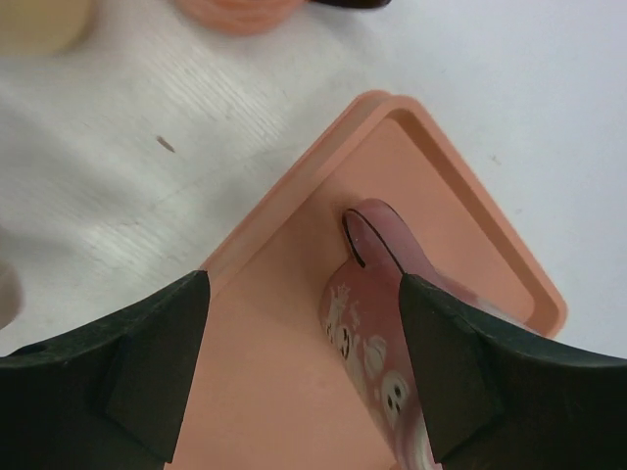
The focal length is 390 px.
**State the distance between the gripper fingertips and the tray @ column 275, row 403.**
16.6 centimeters

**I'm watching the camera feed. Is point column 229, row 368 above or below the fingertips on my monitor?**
below

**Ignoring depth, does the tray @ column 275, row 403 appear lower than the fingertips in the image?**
yes

